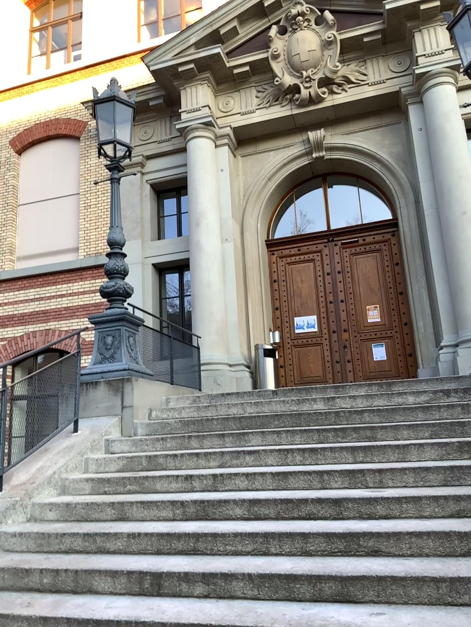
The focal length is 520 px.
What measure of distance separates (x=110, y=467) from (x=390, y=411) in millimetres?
2408

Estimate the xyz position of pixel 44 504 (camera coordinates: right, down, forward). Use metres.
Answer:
(-1.40, 1.46, 3.84)

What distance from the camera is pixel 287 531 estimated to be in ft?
10.0

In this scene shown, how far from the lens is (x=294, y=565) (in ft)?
8.77

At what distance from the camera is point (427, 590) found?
244 centimetres

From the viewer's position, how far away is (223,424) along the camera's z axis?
16.0 ft

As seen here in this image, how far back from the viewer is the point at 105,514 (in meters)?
3.60

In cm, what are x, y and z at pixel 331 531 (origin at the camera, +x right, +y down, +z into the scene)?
(55, 129, 299)

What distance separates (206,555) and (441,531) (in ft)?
4.26

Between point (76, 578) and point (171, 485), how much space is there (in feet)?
3.41

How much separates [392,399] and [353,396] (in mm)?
382

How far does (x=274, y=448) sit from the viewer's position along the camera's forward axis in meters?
4.22

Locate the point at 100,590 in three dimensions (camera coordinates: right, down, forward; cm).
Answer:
(-72, 154, 282)

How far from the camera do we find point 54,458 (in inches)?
170

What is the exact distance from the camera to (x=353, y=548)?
284 cm

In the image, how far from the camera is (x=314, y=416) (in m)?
4.68
